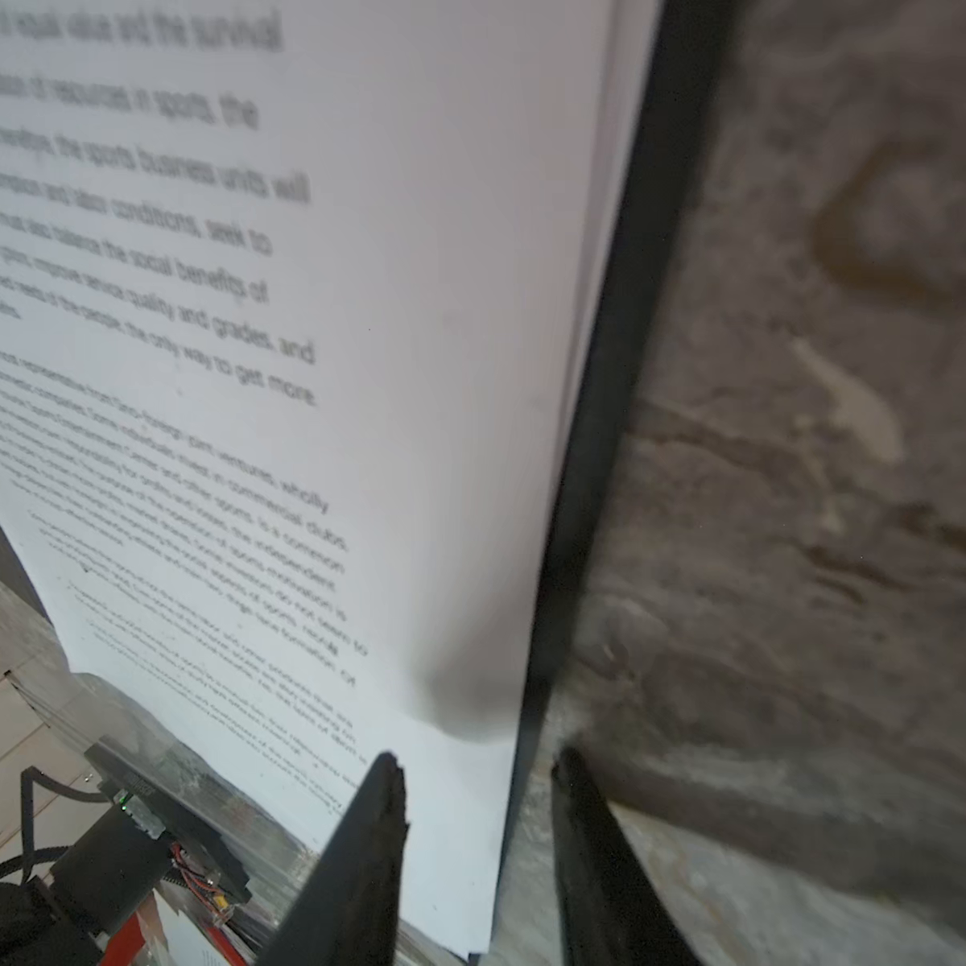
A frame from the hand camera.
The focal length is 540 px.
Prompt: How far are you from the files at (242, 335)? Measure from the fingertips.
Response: 8 centimeters

